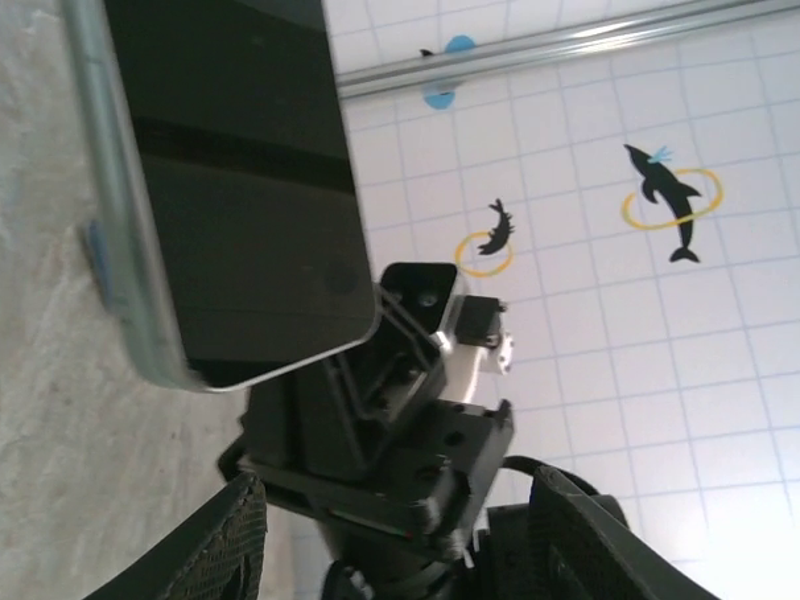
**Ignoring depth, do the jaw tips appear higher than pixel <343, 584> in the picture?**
Yes.

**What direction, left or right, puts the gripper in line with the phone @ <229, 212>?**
Left!

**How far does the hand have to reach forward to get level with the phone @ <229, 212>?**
5.0 cm.

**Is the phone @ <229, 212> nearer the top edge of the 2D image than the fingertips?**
Yes.

